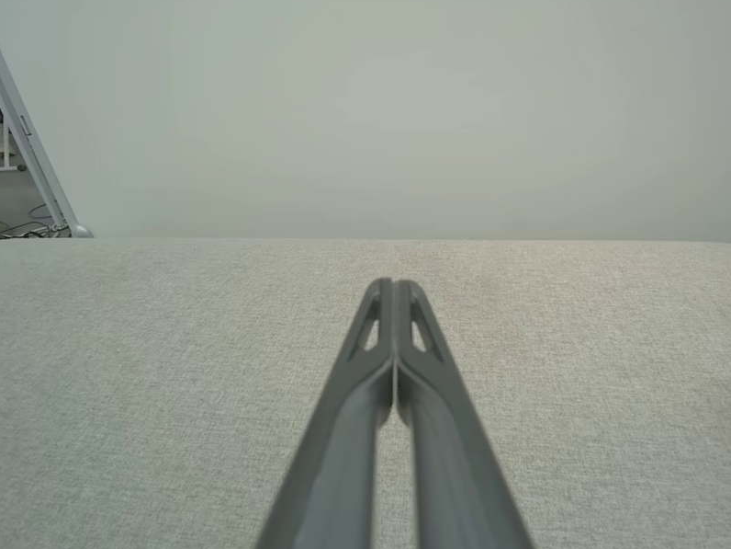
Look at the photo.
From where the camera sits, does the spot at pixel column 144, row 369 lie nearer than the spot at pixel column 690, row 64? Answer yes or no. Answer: yes
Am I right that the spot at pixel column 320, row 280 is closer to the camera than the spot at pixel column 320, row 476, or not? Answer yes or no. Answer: no
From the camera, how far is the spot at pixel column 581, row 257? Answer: roughly 16.6 inches
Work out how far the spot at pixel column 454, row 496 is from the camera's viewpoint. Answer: roughly 2.4 inches
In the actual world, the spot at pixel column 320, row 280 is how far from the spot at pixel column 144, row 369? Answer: roughly 6.0 inches
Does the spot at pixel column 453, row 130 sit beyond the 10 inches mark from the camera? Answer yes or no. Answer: yes
